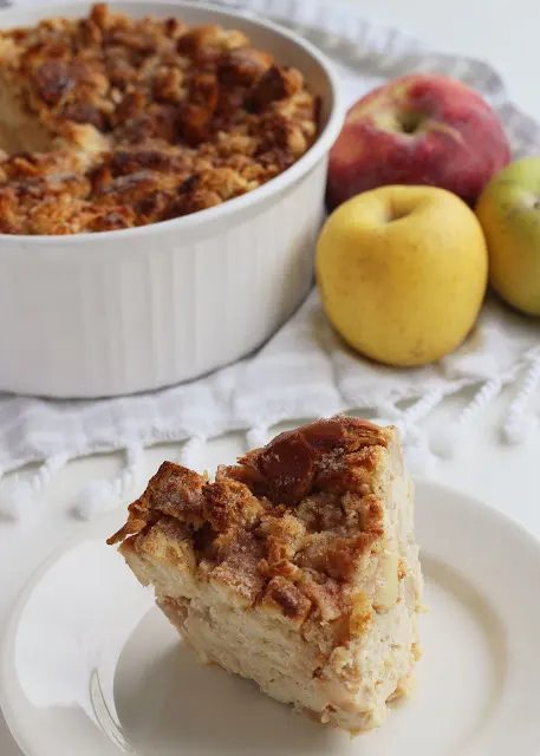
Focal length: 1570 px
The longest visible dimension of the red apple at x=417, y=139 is 7.9 centimetres.
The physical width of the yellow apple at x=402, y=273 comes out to 6.9 centimetres.
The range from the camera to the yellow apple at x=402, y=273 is 62.7 centimetres.
